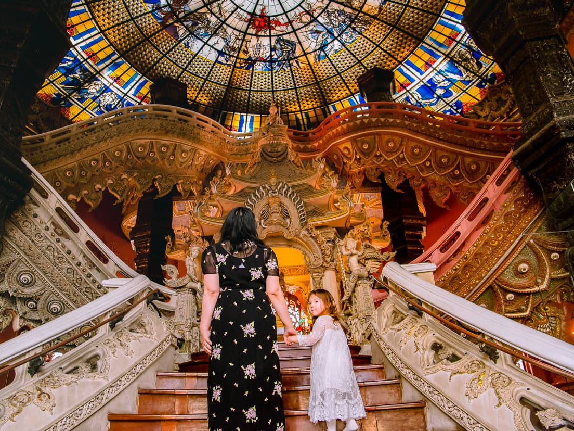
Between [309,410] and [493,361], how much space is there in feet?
4.17

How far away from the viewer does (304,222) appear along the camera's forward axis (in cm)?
663

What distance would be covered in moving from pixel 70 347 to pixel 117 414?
6.61ft

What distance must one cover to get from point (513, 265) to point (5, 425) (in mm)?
5897

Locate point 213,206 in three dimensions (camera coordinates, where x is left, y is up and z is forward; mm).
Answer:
(1401, 173, 7431)

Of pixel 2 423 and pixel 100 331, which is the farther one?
pixel 100 331

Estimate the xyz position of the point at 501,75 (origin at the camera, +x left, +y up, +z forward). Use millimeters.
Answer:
(-6155, 4012, 11441)

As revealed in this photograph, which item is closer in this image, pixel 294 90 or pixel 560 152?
pixel 560 152

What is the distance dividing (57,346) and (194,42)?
12.3 meters

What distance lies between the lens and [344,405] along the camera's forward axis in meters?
2.65

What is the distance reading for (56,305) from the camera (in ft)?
15.2

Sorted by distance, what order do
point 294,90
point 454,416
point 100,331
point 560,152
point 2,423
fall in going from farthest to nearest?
point 294,90
point 560,152
point 100,331
point 454,416
point 2,423

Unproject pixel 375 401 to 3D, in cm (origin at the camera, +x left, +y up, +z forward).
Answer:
(-73, -152, 324)

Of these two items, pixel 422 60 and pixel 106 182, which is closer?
pixel 106 182

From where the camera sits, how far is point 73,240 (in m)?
5.01

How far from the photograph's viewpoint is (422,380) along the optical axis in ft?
9.78

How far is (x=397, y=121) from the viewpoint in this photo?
10460 mm

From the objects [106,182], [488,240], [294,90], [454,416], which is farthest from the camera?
[294,90]

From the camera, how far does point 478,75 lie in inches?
469

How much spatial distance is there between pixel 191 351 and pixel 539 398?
324 cm

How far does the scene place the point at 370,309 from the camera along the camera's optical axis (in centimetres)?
500

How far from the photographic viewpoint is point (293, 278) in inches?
330

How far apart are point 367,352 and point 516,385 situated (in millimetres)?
2246
